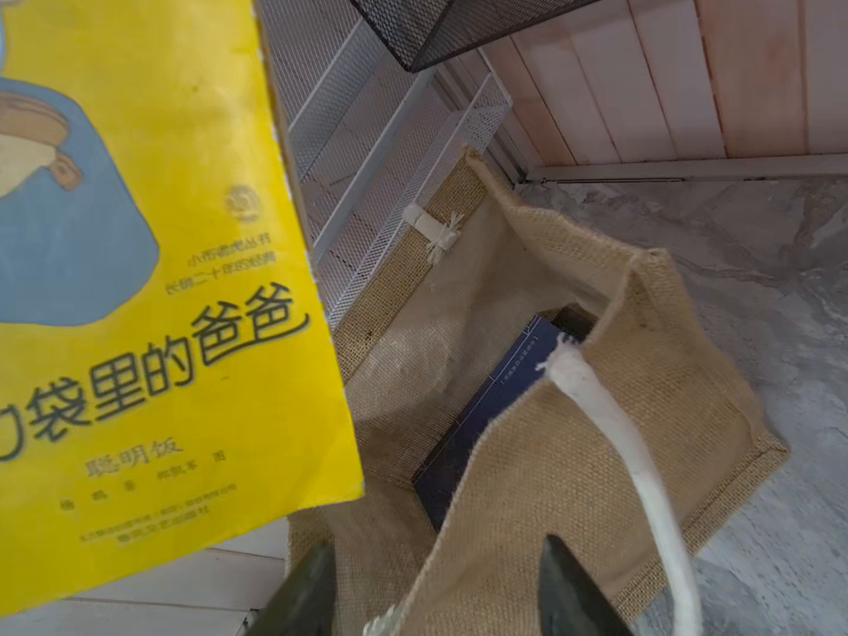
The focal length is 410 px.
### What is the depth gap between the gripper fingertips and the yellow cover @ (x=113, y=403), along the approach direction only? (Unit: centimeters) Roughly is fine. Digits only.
3

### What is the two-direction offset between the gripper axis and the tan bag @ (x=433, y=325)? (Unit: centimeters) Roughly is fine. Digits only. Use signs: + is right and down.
-1, 4

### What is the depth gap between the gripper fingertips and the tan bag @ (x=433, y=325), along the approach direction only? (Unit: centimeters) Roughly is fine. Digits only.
21

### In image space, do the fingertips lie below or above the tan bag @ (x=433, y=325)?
below

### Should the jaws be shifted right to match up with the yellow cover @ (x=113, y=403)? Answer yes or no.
no

